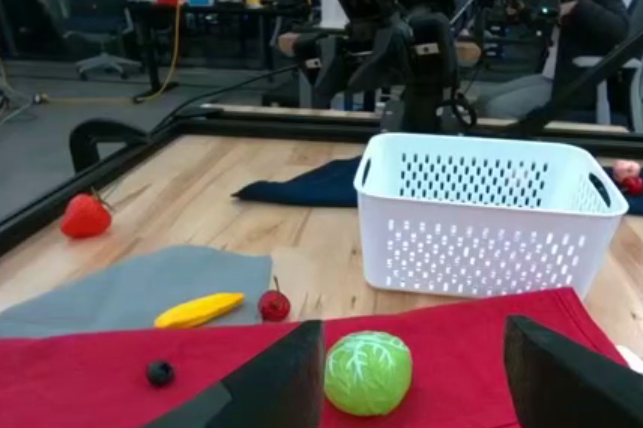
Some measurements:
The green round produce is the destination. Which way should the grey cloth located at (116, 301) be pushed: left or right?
Right.
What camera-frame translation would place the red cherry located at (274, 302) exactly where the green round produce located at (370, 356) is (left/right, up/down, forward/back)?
Right: 0.068 m, then down: 0.017 m, then back: 0.104 m.
